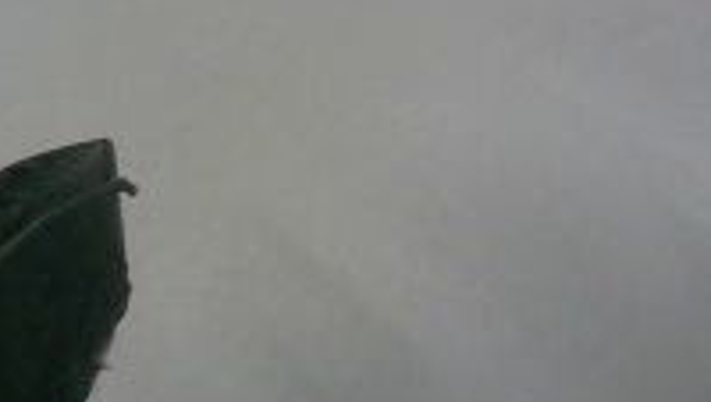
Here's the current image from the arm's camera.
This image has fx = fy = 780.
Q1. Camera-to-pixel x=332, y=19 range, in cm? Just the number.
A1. 23.8

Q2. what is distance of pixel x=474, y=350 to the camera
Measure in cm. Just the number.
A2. 16.3

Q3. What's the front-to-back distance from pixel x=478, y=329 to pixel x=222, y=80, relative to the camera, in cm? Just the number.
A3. 6.4

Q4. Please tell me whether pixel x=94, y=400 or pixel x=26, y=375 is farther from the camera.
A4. pixel x=94, y=400

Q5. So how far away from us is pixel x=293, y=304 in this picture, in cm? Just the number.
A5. 17.8

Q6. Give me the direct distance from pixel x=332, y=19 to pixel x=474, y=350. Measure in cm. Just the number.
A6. 12.0

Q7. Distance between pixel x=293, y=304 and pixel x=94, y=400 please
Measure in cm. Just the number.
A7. 4.6

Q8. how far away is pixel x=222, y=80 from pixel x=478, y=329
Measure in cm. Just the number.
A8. 11.1

